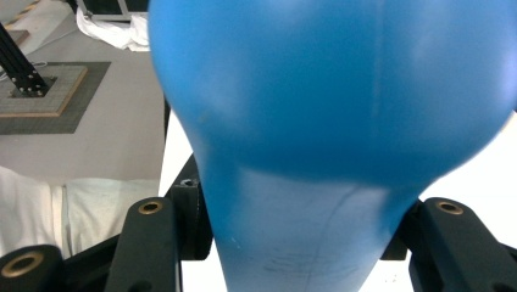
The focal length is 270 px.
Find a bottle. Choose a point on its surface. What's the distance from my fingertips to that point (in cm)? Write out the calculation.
Where the fingertips would meet: at (278, 161), depth ≈ 11.2 cm
Bottle: at (329, 122), depth ≈ 4.2 cm
Ahead = object depth - fingertip depth = 4.2 - 11.2 = -7.0 cm
Right of the fingertips ≈ 0.3 cm
Down from the fingertips ≈ -1.0 cm
Total distance = sqrt(ahead^2 + right^2 + down^2) = sqrt((-7.0)^2 + 0.3^2 + (-1.0)^2) = 7.1 cm
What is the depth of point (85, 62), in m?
1.614
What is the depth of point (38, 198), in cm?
40.7
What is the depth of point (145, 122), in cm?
129.4
